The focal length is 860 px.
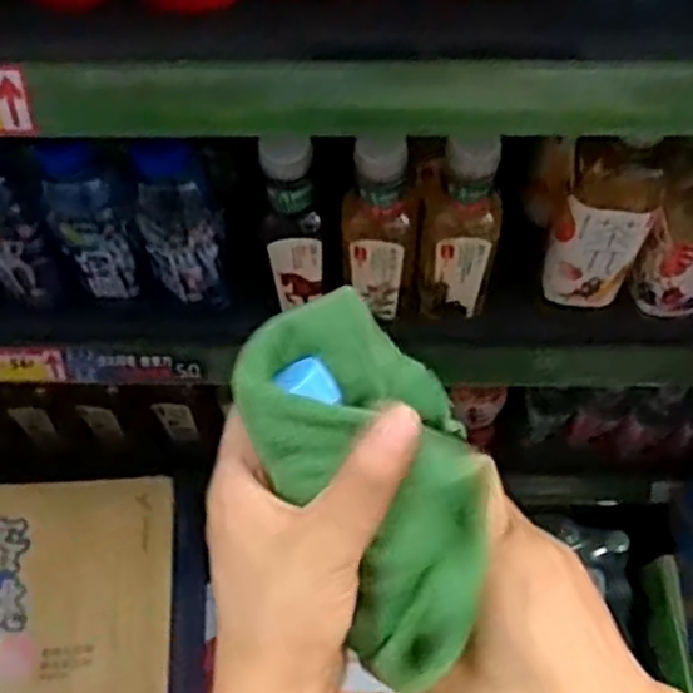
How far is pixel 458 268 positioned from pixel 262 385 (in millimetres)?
400

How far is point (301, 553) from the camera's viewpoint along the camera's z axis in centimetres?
31.8

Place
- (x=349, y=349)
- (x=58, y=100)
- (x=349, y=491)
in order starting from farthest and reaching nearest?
1. (x=58, y=100)
2. (x=349, y=349)
3. (x=349, y=491)

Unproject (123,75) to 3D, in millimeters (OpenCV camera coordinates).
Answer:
(-126, -152, 497)

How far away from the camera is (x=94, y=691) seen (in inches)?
30.23

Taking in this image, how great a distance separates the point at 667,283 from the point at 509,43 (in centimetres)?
31.5

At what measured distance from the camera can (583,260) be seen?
2.307 ft

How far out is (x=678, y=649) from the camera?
1034 mm

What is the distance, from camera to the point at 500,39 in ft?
1.642

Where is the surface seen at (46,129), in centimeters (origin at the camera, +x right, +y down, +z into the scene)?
(-17.0, -12.2, 49.6)

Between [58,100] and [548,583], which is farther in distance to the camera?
[58,100]

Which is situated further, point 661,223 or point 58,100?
point 661,223

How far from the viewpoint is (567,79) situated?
508 millimetres

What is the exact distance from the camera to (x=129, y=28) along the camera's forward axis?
493mm

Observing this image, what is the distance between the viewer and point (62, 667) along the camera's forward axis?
0.777 meters

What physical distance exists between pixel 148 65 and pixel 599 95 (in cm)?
26.1

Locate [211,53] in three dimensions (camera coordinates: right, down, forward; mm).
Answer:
(-78, -168, 505)

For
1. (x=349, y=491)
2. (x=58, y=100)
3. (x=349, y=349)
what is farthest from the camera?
(x=58, y=100)

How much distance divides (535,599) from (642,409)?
74.8cm

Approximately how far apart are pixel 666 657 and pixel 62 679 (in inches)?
28.45

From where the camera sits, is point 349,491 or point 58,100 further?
point 58,100

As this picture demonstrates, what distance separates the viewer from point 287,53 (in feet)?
1.687

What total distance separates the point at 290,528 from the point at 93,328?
1.650 feet
